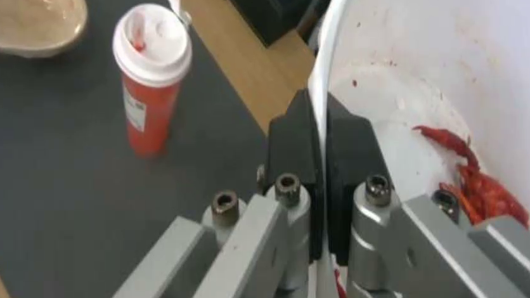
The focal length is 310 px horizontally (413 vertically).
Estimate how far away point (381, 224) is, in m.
0.082
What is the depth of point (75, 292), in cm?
38.9
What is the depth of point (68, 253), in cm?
40.2
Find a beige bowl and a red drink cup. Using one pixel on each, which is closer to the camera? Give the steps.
Beige bowl: at (28, 19), depth ≈ 47.8 cm
Red drink cup: at (149, 82), depth ≈ 35.8 cm
Compare the depths: 35.8 < 47.8
Answer: red drink cup
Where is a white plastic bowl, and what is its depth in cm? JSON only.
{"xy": [490, 25], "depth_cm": 19.2}
